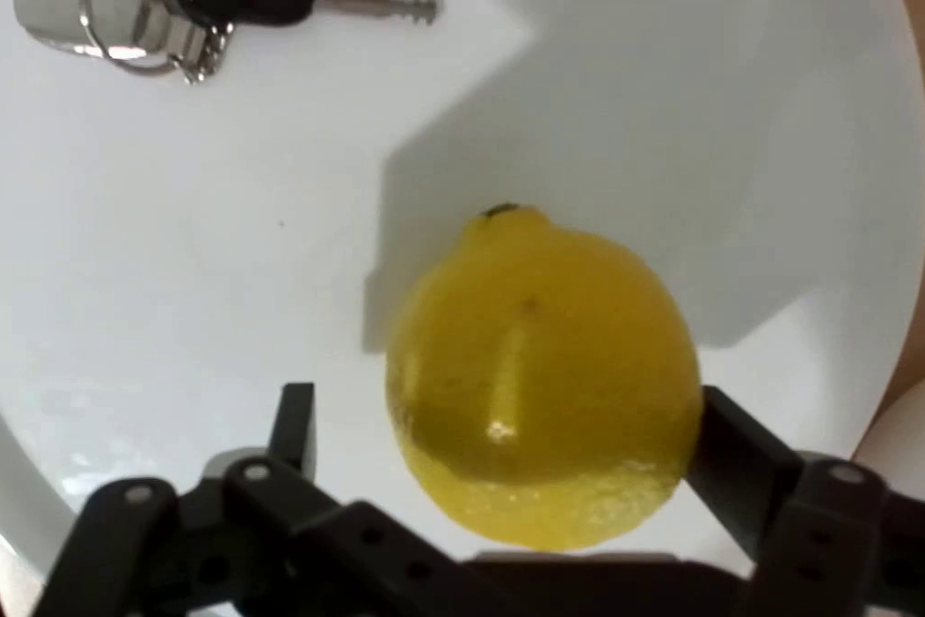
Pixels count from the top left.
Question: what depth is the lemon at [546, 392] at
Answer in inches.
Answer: 5.1 in

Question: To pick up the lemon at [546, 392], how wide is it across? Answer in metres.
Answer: 0.065 m

